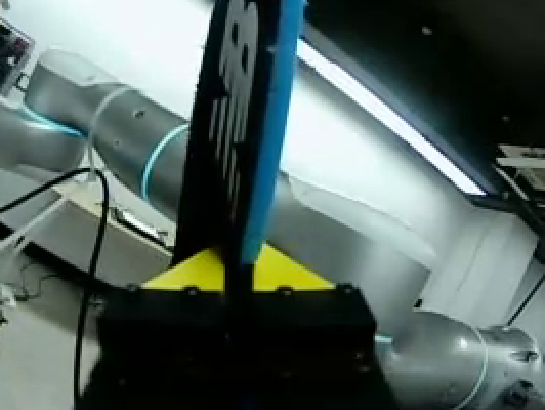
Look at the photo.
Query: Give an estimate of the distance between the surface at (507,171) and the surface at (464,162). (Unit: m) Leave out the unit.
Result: 0.47
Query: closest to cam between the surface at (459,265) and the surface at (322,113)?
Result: surface at (322,113)
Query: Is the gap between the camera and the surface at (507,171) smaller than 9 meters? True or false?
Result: True.
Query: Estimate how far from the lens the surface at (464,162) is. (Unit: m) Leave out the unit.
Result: 4.06
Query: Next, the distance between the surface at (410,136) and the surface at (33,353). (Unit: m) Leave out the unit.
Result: 3.44
